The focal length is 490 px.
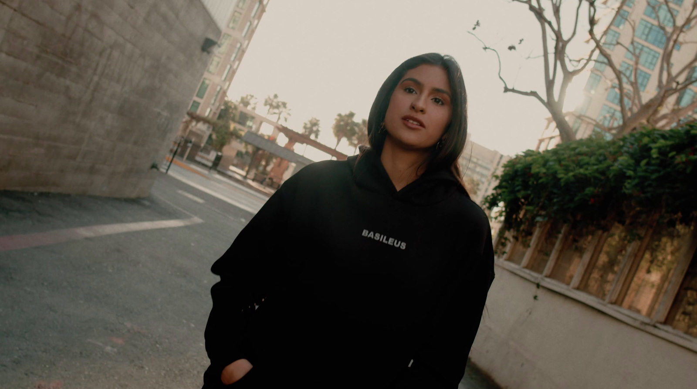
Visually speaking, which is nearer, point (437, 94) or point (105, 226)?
point (437, 94)

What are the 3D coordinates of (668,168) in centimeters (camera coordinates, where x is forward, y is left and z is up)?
(499, -325, 27)

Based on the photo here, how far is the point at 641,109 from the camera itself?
9750 mm

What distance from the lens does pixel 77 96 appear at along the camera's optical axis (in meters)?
6.66

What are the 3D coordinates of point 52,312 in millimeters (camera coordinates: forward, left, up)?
(3506, 2110, -845)

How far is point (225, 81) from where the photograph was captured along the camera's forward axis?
57.4 metres

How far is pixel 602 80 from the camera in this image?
169 feet

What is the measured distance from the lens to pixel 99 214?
7.20 metres

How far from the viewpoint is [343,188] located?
5.52 ft

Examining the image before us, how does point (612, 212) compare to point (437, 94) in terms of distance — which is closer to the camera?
point (437, 94)

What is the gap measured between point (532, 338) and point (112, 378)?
5.50 m

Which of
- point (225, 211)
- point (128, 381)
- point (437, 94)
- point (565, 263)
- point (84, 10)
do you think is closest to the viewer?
point (437, 94)

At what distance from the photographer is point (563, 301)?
648cm

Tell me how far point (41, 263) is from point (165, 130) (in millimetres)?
6275

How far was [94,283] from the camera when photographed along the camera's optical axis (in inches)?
173

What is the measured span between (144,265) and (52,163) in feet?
8.54

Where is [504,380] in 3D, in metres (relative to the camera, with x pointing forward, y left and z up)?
(6.89, -2.19, -2.61)

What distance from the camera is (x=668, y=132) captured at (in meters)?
5.35

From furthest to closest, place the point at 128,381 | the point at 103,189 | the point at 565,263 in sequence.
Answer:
the point at 103,189
the point at 565,263
the point at 128,381

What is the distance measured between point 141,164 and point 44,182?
2973 millimetres

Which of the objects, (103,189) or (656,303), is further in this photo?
(103,189)

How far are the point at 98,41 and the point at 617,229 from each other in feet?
23.8

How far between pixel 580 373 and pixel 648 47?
178 feet
